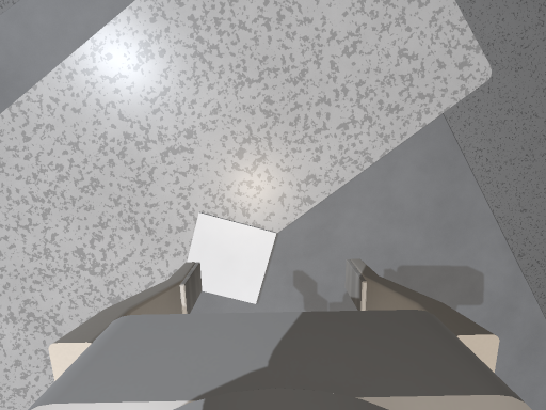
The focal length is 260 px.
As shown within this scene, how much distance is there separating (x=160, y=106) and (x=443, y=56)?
27.8 centimetres

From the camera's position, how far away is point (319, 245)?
0.281m

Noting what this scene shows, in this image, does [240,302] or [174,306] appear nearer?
[174,306]

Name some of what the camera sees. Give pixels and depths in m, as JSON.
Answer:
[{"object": "tile", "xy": [230, 256], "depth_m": 0.276}]

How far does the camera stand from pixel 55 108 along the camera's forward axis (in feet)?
0.821

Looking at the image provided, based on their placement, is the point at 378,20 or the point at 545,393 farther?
the point at 545,393

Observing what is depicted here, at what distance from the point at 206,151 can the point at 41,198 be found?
174 mm

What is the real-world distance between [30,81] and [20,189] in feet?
0.343

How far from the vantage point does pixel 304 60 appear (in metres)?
0.250

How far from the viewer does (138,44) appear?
244 millimetres

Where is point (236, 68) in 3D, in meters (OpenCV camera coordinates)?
(-0.035, -0.130, 0.250)

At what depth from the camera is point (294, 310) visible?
0.959ft

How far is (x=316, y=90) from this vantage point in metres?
0.255

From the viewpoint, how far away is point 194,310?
0.289 m

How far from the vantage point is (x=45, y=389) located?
0.298 metres

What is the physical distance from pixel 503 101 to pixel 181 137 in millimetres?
1349

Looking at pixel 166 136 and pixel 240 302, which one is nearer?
pixel 166 136

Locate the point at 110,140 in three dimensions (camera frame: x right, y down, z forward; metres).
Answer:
(-0.160, -0.063, 0.257)
